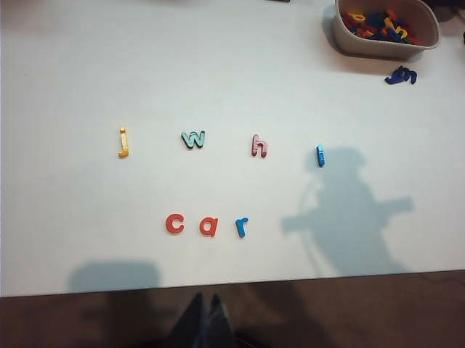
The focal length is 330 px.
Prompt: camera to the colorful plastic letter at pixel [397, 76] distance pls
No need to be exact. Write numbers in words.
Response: fifty-seven centimetres

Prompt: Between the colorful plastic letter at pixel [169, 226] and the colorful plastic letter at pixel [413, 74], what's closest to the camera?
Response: the colorful plastic letter at pixel [169, 226]

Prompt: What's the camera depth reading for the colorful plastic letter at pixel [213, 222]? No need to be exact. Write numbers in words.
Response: forty-two centimetres

